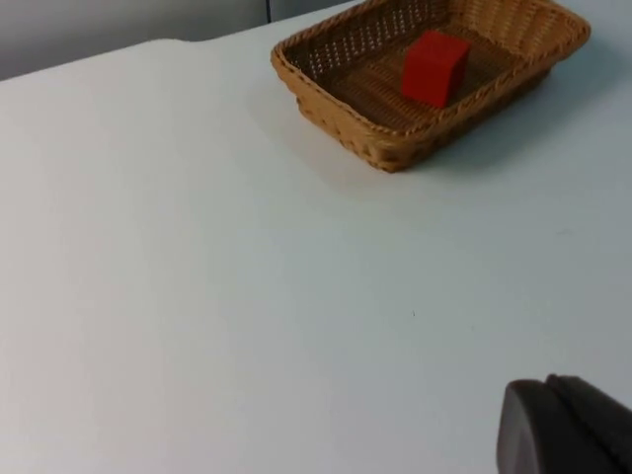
(1) More than 14 cm wide: is that true of the cube at pixel (434, 68)?
Solution: No.
(2) Tell me the distance from the viewpoint to the basket at pixel (355, 133).
Solution: ~54.4 cm.
(3) Estimate how far from the lens the cube at pixel (434, 68) is.
Solution: ~59.2 cm.
